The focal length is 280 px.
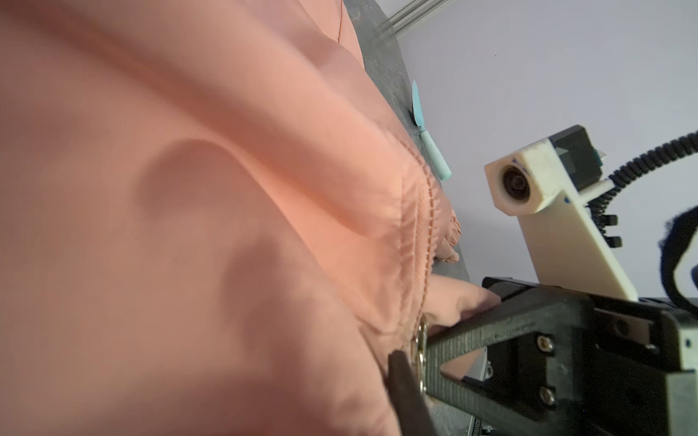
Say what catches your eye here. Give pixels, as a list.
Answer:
- hem (420,217)

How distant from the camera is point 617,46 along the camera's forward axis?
1.600 feet

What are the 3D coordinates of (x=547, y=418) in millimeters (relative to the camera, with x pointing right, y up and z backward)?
(87, -82, -117)

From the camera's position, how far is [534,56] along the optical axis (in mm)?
559

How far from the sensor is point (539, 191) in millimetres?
130

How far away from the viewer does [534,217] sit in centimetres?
15.1

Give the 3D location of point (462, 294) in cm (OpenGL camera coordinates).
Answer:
(5.6, -3.5, -13.4)

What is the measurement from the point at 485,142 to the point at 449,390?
61.0 cm

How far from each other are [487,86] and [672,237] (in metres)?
0.570

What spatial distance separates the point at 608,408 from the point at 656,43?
68.4cm

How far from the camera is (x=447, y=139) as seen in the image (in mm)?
659

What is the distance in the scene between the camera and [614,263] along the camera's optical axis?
0.123m

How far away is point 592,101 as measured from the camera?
0.513 metres

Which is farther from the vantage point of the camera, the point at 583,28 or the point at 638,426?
the point at 583,28

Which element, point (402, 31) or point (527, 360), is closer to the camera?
point (527, 360)

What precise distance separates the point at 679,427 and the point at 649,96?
644 millimetres

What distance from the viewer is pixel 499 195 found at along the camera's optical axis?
6.14 inches

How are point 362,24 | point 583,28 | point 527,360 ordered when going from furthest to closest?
point 583,28, point 362,24, point 527,360
